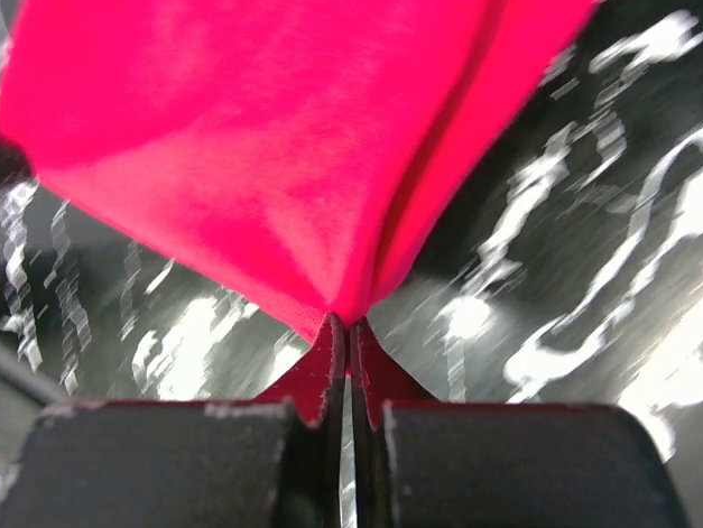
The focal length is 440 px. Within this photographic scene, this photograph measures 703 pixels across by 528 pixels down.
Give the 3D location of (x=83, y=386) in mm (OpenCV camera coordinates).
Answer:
(-180, 82, 291)

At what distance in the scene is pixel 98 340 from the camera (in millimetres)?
268

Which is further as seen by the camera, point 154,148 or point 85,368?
point 85,368

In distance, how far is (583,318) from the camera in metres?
0.152

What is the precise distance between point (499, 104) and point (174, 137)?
0.120 m

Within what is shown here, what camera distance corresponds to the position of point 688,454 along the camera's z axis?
153mm

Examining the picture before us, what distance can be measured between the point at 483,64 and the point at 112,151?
5.77 inches

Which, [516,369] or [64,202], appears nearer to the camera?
[516,369]

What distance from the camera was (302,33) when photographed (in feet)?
0.488

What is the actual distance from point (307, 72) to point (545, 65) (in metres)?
0.076

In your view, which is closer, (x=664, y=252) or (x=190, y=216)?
(x=664, y=252)

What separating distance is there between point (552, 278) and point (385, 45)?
3.77 inches

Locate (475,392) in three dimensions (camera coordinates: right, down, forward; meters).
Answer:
(0.051, 0.053, 0.178)

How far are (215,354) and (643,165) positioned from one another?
0.666ft

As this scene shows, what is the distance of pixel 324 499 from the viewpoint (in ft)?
0.207

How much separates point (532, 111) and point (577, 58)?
0.060 feet

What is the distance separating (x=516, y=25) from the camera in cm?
12.7

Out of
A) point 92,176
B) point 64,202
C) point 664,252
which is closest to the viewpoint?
point 664,252

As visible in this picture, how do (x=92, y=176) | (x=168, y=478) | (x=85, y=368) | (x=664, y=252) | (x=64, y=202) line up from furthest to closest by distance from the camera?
(x=85, y=368) → (x=64, y=202) → (x=92, y=176) → (x=664, y=252) → (x=168, y=478)

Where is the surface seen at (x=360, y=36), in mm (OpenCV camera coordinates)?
(3, -73, 141)

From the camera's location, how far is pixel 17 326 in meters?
0.299

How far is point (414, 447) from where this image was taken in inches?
1.26

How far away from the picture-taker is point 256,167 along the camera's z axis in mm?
161
